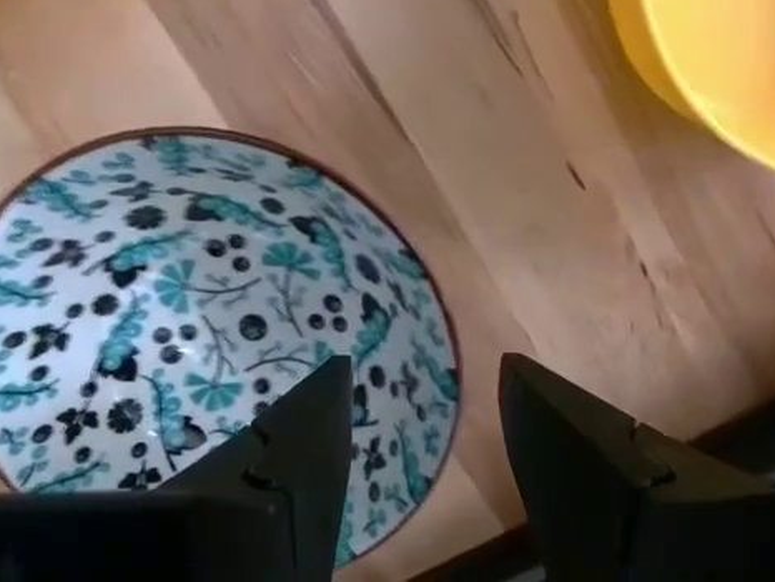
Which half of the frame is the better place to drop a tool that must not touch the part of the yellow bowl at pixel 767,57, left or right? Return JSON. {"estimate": "left"}
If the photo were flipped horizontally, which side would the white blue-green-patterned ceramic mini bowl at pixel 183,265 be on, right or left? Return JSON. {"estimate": "right"}
